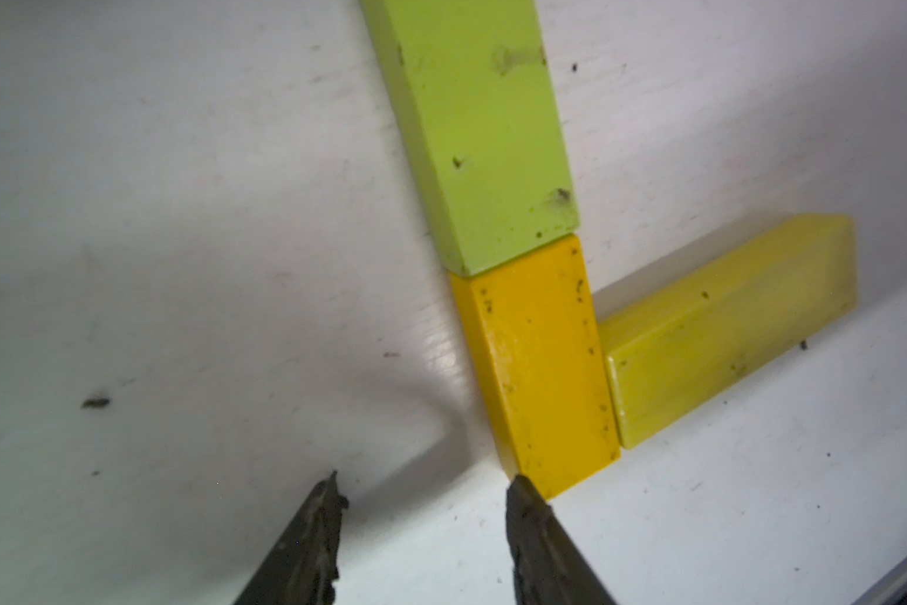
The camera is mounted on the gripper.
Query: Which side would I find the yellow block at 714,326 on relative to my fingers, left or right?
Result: right
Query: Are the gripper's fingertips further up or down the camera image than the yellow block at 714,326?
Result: down
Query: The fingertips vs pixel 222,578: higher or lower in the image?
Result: higher
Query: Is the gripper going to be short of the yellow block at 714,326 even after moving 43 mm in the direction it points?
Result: no
